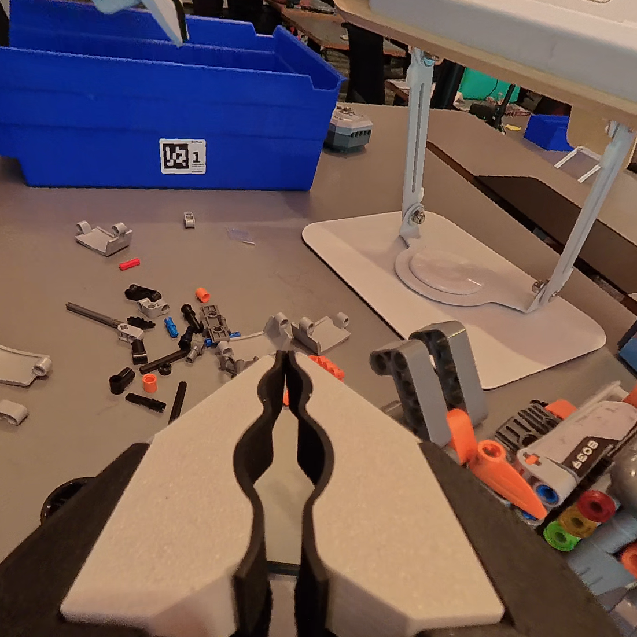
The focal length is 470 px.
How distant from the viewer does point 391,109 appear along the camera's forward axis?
825mm

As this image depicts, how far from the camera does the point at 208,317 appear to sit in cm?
30.6

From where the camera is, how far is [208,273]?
36.0 cm

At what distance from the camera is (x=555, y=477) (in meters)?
0.121

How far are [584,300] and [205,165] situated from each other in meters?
0.357

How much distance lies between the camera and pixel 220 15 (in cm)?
432.5

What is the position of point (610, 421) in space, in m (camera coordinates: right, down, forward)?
(0.084, 0.032, 0.139)

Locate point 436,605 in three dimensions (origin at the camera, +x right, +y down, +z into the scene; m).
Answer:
(0.017, 0.040, 0.060)

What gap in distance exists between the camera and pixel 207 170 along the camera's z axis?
0.463 m

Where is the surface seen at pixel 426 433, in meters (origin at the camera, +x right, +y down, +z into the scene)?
(0.029, 0.032, 0.125)

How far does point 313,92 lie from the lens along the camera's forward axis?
1.470 ft

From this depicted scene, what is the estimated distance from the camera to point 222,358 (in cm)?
27.8

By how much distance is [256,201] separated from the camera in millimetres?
476

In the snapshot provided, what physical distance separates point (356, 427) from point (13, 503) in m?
0.179
